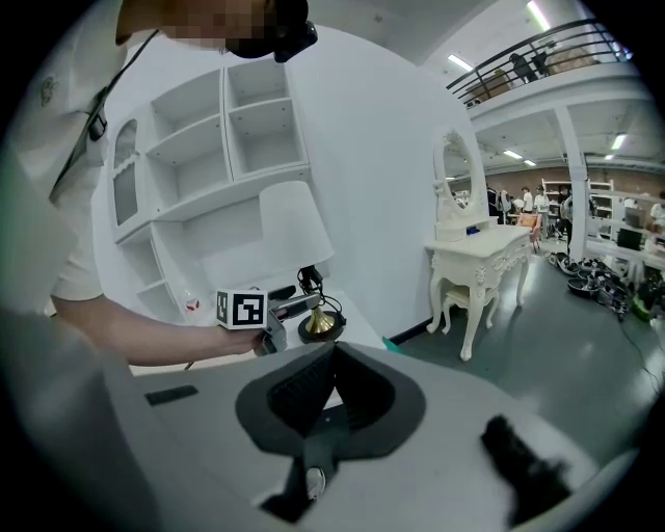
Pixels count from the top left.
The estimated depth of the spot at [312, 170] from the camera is 54.3cm.
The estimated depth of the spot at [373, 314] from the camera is 105.5cm.
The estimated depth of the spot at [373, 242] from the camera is 93.3cm.
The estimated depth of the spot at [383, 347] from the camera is 33.7cm.
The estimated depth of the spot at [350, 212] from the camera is 85.8cm.
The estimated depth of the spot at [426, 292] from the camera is 115.3cm.
